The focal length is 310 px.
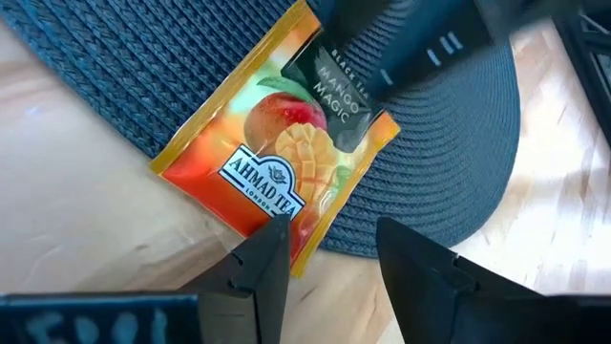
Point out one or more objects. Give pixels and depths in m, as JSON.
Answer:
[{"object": "orange-red tea sachet", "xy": [272, 152], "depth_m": 0.103}]

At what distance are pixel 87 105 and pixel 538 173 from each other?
0.328 m

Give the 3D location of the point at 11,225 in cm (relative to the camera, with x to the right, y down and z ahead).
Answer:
(-7.0, 1.2, 7.2)

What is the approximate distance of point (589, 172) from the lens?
37.1cm

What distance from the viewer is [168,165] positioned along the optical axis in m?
0.092

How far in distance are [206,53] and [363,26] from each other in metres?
0.060

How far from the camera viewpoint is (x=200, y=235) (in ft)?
0.316

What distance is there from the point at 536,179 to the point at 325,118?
9.69 inches

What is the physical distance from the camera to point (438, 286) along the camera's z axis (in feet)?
0.219

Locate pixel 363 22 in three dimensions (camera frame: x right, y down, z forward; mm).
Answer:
(21, -59, 119)

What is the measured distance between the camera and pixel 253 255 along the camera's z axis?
74 millimetres

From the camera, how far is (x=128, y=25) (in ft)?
0.316

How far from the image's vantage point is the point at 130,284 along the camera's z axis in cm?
8.3

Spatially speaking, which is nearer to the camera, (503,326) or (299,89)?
(503,326)

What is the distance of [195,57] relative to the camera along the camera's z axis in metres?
0.106

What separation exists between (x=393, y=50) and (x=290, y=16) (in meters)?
0.040

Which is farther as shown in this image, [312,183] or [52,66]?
[312,183]

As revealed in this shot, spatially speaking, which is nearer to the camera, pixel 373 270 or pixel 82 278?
pixel 82 278
